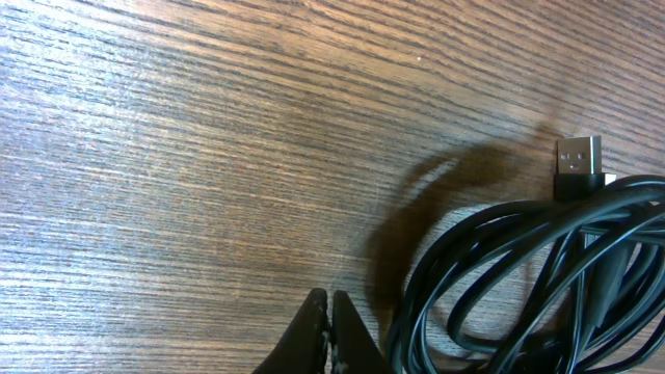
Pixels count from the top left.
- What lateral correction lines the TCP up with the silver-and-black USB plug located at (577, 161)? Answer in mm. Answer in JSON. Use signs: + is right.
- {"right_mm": 82}
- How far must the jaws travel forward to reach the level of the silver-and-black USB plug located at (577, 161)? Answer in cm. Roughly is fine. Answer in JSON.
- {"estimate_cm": 3}
